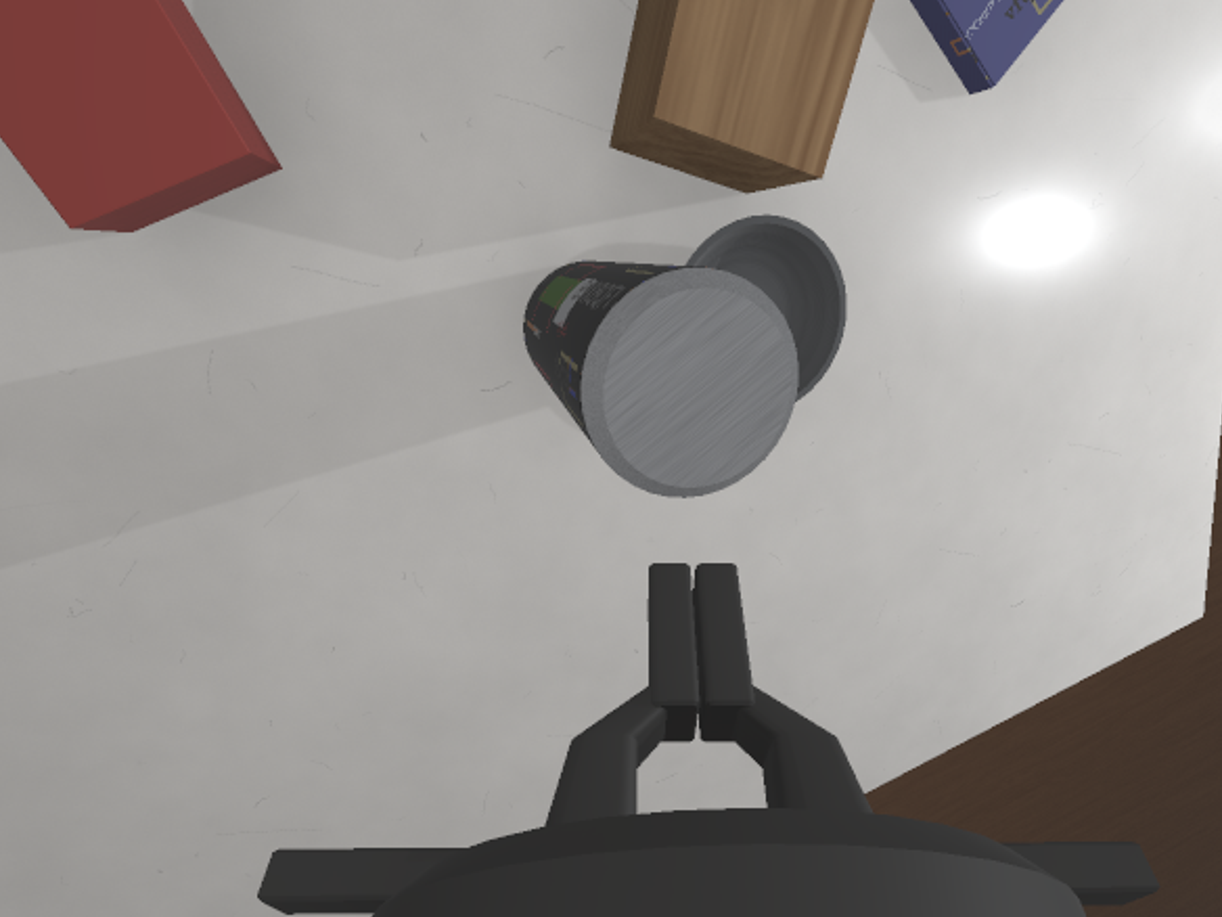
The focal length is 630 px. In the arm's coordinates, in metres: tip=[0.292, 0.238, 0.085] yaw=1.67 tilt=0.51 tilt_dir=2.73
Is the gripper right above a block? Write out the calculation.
Block: at (739, 84)
Where the gripper would land: (558, 400)
Gap right in the picture ≈ 0.051 m
Gap up in the picture ≈ 0.106 m
Picture right, in the arm's axes = (cos(yaw), sin(yaw)) = (cos(1.67), sin(1.67)) = (-0.099, 0.995)
Picture up, in the arm's axes = (-sin(yaw), cos(yaw)) = (-0.995, -0.099)
Move = gap right × picture right + gap up × picture up = 0.051 × (-0.099, 0.995) + 0.106 × (-0.995, -0.099) = (-0.111, 0.040) m
New position = tip + move = (0.292, 0.238) + (-0.111, 0.040) = (0.181, 0.278) m
Length of the move = √((-0.111)² + 0.040²) = 0.118 m
Lined up (within 0.02 m)? 0.118 ≥ 0.02, so no
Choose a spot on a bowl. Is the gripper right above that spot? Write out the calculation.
Bowl: at (787, 281)
Where the gripper would land: (558, 400)
Gap right in the picture ≈ 0.101 m
Gap up in the picture ≈ 0.047 m
Picture right, in the arm's axes = (cos(yaw), sin(yaw)) = (cos(1.67), sin(1.67)) = (-0.099, 0.995)
Picture up, in the arm's axes = (-sin(yaw), cos(yaw)) = (-0.995, -0.099)
Move = gap right × picture right + gap up × picture up = 0.101 × (-0.099, 0.995) + 0.047 × (-0.995, -0.099) = (-0.057, 0.096) m
New position = tip + move = (0.292, 0.238) + (-0.057, 0.096) = (0.235, 0.334) m
Length of the move = √((-0.057)² + 0.096²) = 0.112 m
Lined up (within 0.02 m)? 0.112 ≥ 0.02, so no
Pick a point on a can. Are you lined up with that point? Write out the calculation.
Can: at (666, 369)
Where the gripper would land: (558, 400)
Gap right in the picture ≈ 0.005 m
Gap up in the picture ≈ 0.035 m
Picture right, in the arm's axes = (cos(yaw), sin(yaw)) = (cos(1.67), sin(1.67)) = (-0.099, 0.995)
Picture up, in the arm's axes = (-sin(yaw), cos(yaw)) = (-0.995, -0.099)
Move = gap right × picture right + gap up × picture up = 0.005 × (-0.099, 0.995) + 0.035 × (-0.995, -0.099) = (-0.035, 0.002) m
New position = tip + move = (0.292, 0.238) + (-0.035, 0.002) = (0.257, 0.240) m
Length of the move = √((-0.035)² + 0.002²) = 0.035 m
Lined up (within 0.02 m)? 0.035 ≥ 0.02, so no
